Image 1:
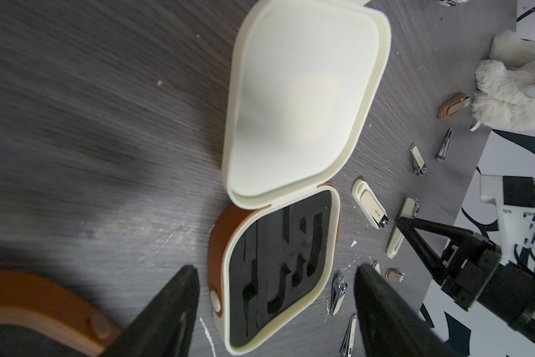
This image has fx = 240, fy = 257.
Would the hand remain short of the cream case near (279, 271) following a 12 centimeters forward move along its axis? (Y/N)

N

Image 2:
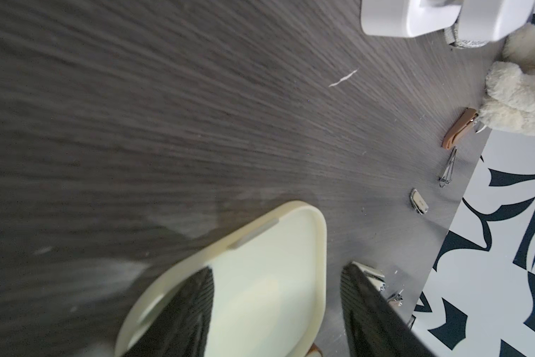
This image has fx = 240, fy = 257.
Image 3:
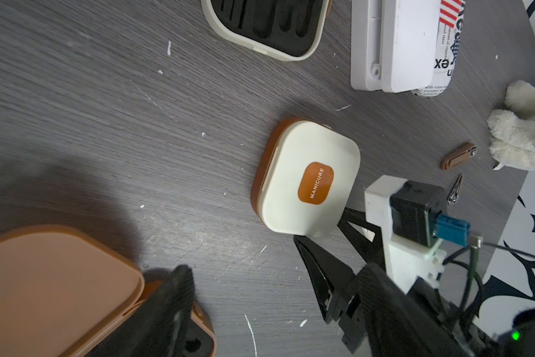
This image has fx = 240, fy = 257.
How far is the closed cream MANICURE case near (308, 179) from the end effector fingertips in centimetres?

The closed cream MANICURE case near (308, 179) is located 14.1 centimeters from the end effector's fingertips.

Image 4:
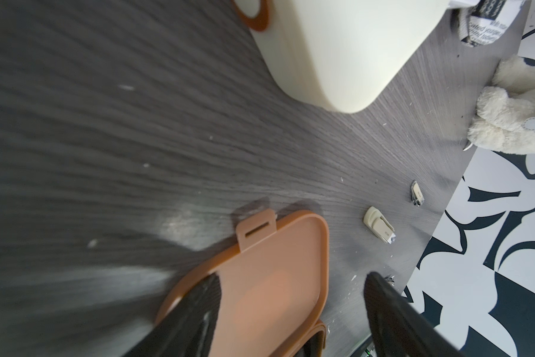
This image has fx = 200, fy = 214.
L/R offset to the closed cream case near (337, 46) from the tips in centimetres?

The side-to-side move that centers the gripper on the closed cream case near (337, 46) is 1.5 centimeters to the right.

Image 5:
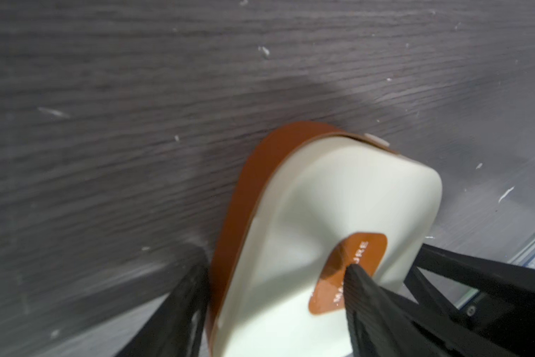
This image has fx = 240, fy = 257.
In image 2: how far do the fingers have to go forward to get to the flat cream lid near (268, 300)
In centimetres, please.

The fingertips would come level with the flat cream lid near (268, 300) after a forward move of 1.3 centimeters.

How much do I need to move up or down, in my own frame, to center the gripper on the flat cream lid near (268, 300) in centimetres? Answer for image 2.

Relative to where the jaws point in the wrist view, the flat cream lid near (268, 300) is 3.4 centimeters down.

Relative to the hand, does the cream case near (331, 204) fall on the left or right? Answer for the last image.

Horizontally, the cream case near (331, 204) is offset from the gripper to the right.

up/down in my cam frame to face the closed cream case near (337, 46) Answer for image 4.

Going by the hand-eye camera, the hand must shift toward the closed cream case near (337, 46) up.

